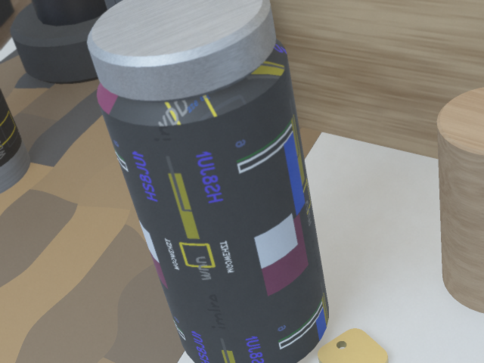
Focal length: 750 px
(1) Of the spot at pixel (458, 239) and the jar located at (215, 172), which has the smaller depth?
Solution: the jar located at (215, 172)
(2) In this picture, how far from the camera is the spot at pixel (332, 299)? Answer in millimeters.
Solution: 316 millimeters
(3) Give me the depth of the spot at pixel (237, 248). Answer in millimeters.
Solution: 244 millimeters
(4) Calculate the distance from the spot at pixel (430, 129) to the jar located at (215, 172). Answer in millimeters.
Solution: 176 millimeters
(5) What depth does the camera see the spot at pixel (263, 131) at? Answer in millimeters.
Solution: 226 millimeters
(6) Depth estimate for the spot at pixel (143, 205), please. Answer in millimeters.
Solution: 246 millimeters
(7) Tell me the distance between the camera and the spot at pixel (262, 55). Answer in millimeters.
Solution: 220 millimeters
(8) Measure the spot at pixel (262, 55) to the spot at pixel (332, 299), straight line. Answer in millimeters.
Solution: 133 millimeters
